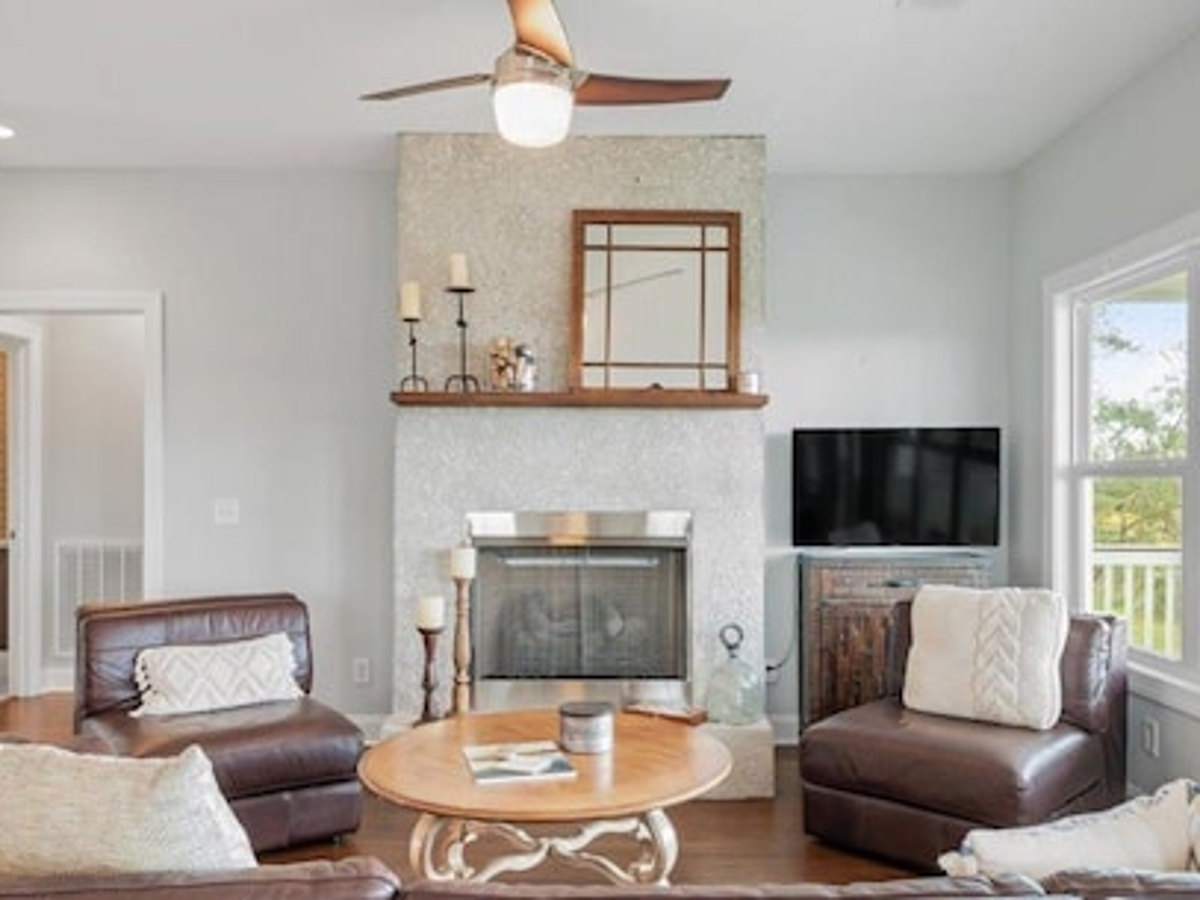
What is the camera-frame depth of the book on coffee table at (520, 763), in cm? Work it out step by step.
Opposite edges: (467, 764), (569, 758)
Physical span across the line of sight ≈ 26.2 cm
Apparent span = √((569 − 467)² + (764 − 758)²) = 102 px
Focal length ≈ 910 px
Depth = focal length × physical span / apparent span = 910 × 26.2 / 102 = 233.7 cm
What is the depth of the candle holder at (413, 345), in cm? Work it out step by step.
Opposite edges: (416, 316), (414, 393)
Physical span across the line of sight ≈ 33.1 cm
Apparent span = √((416 − 414)² + (393 − 316)²) = 77 px
Depth = focal length × physical span / apparent span = 910 × 33.1 / 77 = 391.2 cm
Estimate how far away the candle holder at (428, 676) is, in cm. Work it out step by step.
Opposite edges: (429, 628), (428, 723)
Physical span across the line of sight ≈ 36.9 cm
Apparent span = √((429 − 428)² + (723 − 628)²) = 95 px
Depth = focal length × physical span / apparent span = 910 × 36.9 / 95 = 353.5 cm
